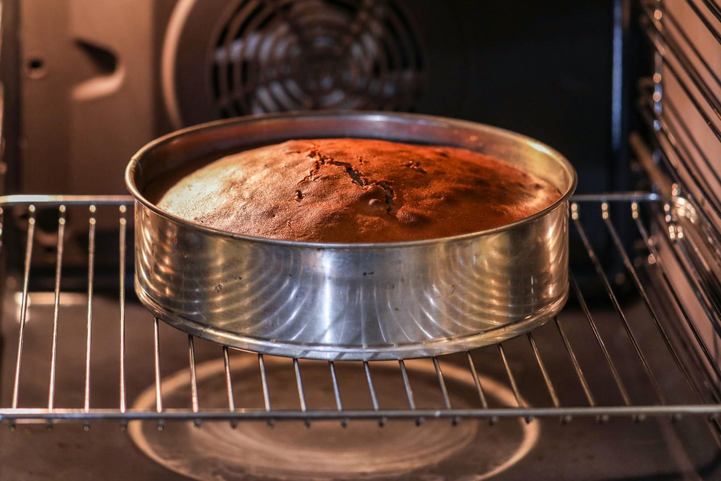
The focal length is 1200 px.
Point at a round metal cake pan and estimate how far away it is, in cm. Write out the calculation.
Pixel: (349, 275)
Opposite edges: (136, 250), (565, 260)
Size in the image = sqrt((565 - 136)^2 + (260 - 250)^2) = 429 px
Actual size: about 22.8 cm
Depth = focal length * actual size / size in the image = 1200 * 22.8 / 429 = 63.8 cm
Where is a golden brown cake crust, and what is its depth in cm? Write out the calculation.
Pixel: (357, 190)
Opposite edges: (161, 199), (558, 193)
Size in the image = sqrt((558 - 161)^2 + (199 - 193)^2) = 397 px
Actual size: about 23.2 cm
Depth = focal length * actual size / size in the image = 1200 * 23.2 / 397 = 70.1 cm
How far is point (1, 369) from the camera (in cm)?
89.3
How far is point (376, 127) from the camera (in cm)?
83.7
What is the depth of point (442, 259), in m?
0.617
